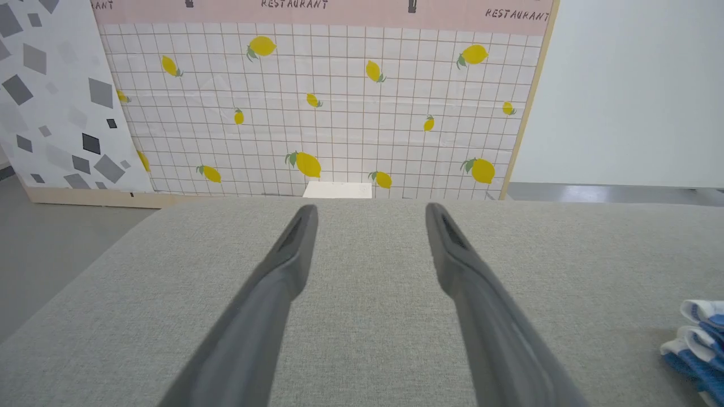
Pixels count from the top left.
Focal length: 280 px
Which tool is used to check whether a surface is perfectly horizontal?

A spirit level

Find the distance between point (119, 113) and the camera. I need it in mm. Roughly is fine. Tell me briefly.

Along the camera's viewing axis, point (119, 113) is 852 mm out.

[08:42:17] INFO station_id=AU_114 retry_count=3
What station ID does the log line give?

AU_114

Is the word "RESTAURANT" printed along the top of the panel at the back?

Yes, it is.

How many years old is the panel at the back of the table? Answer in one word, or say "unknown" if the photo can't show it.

Unknown

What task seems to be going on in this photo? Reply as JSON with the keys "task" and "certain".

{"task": "possibly handling the blue and white cloth at the right edge", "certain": false}

